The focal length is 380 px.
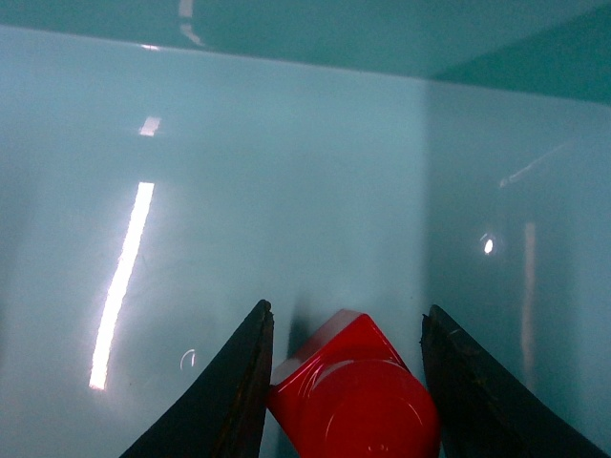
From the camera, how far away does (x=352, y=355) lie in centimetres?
8.7

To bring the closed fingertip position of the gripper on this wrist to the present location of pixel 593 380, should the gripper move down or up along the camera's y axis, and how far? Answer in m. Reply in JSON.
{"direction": "down", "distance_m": 0.023}

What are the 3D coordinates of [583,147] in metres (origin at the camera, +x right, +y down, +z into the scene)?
(0.098, -0.032, 0.136)

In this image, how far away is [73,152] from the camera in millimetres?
123

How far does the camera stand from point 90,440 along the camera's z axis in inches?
4.27

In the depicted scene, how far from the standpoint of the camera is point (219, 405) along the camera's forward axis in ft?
0.213

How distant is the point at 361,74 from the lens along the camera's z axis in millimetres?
132

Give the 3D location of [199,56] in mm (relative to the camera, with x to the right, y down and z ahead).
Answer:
(-38, -62, 130)

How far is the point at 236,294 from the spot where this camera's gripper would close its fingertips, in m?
0.036

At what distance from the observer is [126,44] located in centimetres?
12.9

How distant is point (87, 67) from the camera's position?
0.128 meters

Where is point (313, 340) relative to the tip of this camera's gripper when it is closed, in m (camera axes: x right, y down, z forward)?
(-0.008, 0.007, 0.008)

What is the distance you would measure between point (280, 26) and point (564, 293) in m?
0.125

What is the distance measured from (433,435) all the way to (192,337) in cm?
7.3

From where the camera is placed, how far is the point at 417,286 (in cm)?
12.3

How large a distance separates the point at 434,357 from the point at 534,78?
10.0 cm

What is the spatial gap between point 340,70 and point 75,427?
138 mm

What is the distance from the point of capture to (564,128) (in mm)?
137

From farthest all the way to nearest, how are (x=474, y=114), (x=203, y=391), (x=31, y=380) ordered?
(x=474, y=114) > (x=31, y=380) > (x=203, y=391)

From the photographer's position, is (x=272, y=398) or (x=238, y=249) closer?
(x=272, y=398)

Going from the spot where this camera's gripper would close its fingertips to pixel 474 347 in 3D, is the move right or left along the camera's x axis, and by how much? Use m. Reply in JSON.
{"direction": "right", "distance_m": 0.026}

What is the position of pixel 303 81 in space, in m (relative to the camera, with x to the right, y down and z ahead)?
(-0.003, -0.053, 0.131)

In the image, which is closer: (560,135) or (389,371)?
(389,371)

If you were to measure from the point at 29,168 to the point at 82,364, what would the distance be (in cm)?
6.5

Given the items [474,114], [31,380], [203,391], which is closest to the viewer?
[203,391]

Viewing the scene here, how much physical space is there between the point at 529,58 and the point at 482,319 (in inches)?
3.26

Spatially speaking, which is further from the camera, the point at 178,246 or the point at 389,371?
the point at 178,246
